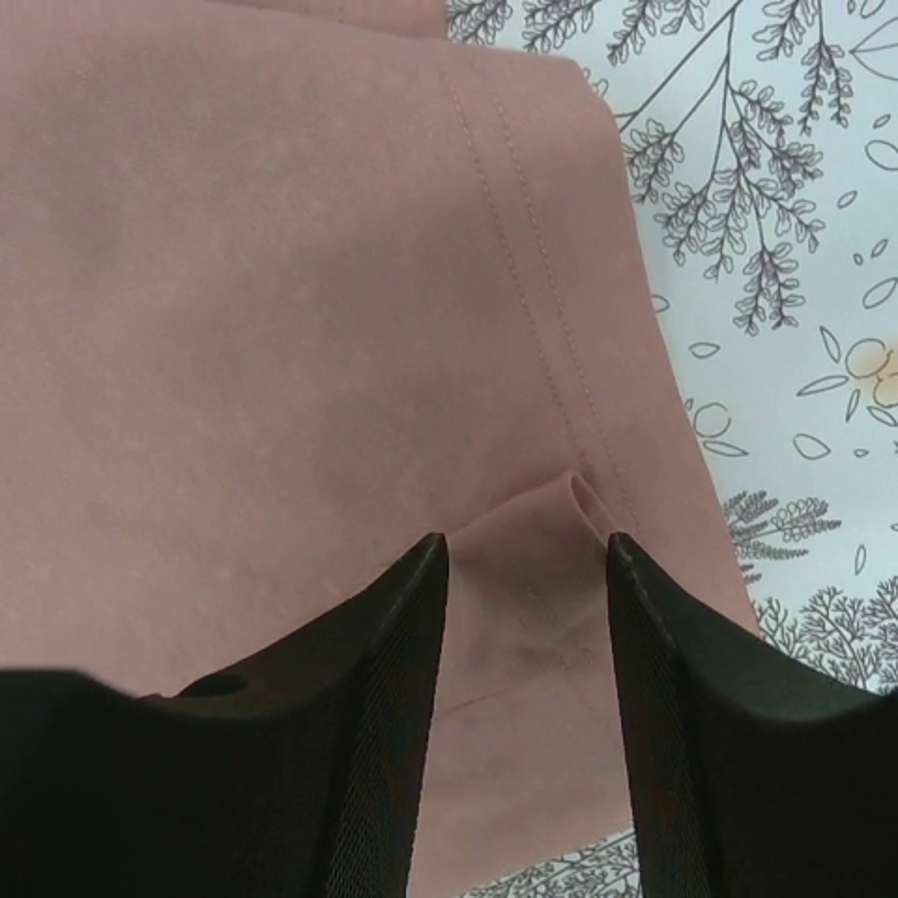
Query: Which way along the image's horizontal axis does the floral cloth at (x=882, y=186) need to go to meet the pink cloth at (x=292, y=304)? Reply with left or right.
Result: left
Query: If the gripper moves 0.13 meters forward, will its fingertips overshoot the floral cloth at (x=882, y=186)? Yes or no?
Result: yes
